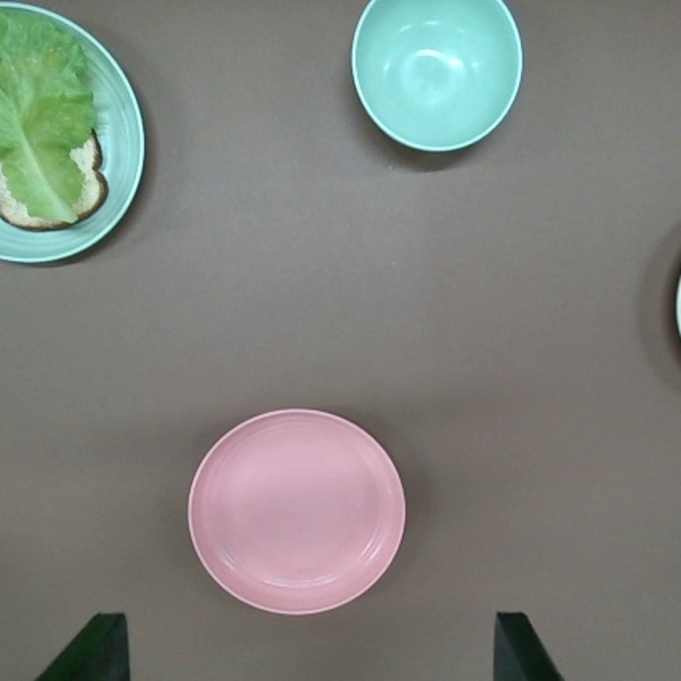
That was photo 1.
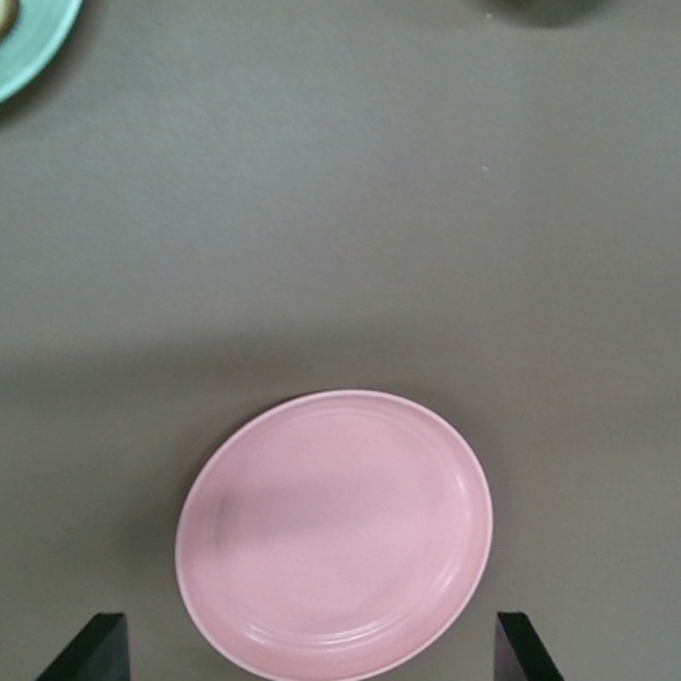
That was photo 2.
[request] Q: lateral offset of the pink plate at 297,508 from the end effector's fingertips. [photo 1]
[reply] 1.7 inches to the left.
